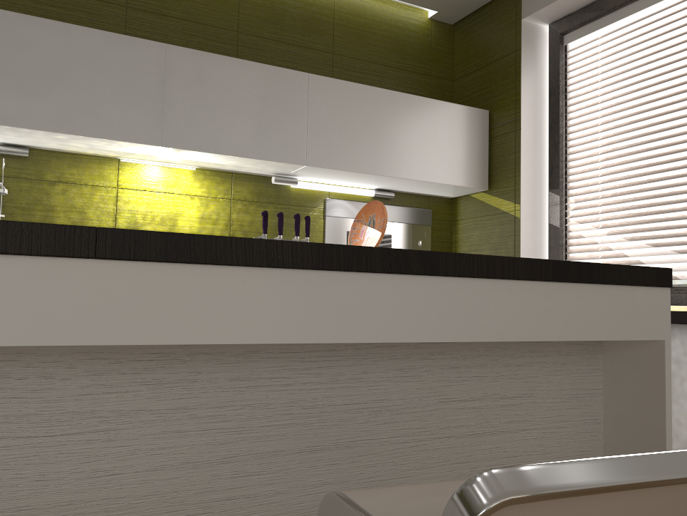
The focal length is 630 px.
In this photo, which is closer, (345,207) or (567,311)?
(567,311)

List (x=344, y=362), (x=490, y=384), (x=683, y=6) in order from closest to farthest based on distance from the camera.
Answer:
(x=344, y=362) < (x=490, y=384) < (x=683, y=6)

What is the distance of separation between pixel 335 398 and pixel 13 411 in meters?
0.66

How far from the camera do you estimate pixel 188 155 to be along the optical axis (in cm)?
273

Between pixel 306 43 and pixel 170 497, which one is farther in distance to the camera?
pixel 306 43

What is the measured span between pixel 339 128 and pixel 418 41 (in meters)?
1.00

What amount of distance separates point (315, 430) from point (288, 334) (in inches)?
13.6

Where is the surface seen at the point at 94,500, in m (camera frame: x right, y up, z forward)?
(-0.48, -0.47, 1.22)

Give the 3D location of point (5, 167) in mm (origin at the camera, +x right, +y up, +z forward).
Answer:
(-1392, 371, 2611)

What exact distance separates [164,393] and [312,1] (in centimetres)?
259

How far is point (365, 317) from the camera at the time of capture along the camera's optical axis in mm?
1278

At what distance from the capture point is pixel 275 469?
1390 mm

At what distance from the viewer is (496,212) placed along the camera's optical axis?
3.30 meters

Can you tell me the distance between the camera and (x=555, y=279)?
152cm

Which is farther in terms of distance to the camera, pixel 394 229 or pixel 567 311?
pixel 394 229

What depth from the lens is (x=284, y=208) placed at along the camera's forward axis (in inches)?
125

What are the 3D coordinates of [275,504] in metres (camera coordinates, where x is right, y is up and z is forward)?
(-0.15, -0.54, 1.39)

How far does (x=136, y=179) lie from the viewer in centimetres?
285

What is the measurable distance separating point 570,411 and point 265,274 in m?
1.09

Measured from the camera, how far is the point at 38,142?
2568 millimetres

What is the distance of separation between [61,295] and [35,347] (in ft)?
0.75

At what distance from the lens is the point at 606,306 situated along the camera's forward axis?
160 centimetres

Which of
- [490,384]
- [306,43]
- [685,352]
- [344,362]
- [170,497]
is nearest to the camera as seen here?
[170,497]
